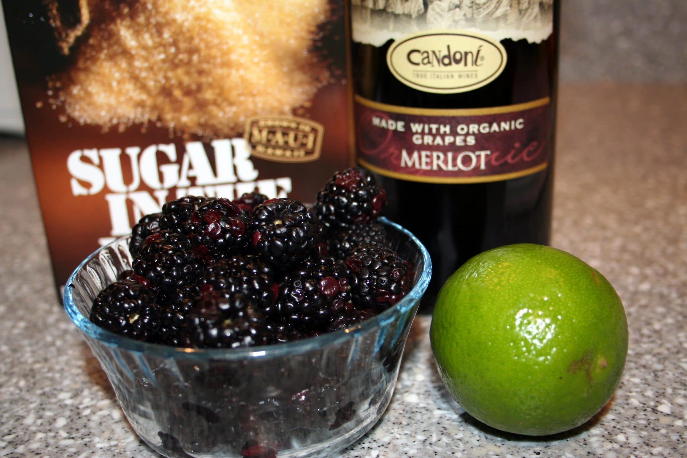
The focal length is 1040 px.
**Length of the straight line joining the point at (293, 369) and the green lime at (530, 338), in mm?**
Around 70mm.

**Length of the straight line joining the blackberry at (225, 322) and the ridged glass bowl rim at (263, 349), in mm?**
Around 15mm.

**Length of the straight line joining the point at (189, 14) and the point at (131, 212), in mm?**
Around 83mm.

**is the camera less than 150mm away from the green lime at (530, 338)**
No.

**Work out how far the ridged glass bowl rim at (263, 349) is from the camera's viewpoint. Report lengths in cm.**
It's roughly 28.6cm from the lens.

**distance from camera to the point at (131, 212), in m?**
Estimated at 0.421m.

